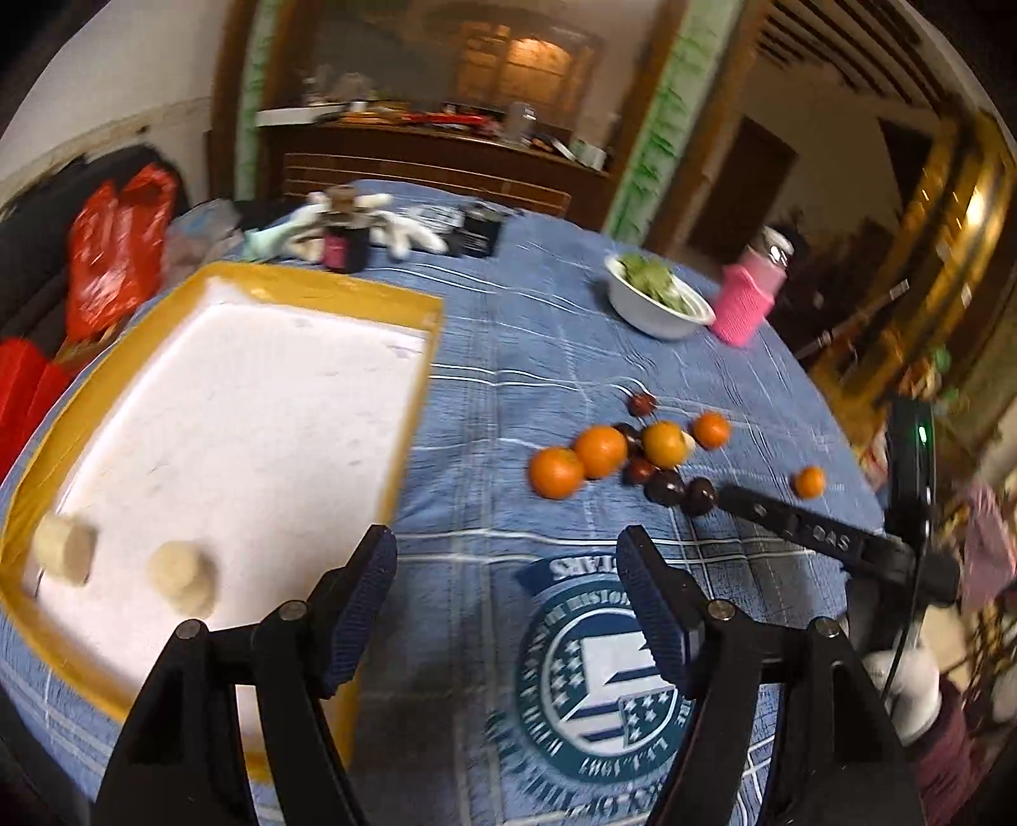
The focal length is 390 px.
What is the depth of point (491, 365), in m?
0.318
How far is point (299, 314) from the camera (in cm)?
29.1
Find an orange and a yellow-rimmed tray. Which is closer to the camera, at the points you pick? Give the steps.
Orange: pixel (556, 469), depth ≈ 23.0 cm
Yellow-rimmed tray: pixel (358, 394), depth ≈ 25.8 cm
Depths: 23.0 < 25.8
Answer: orange
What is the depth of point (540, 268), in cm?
47.7
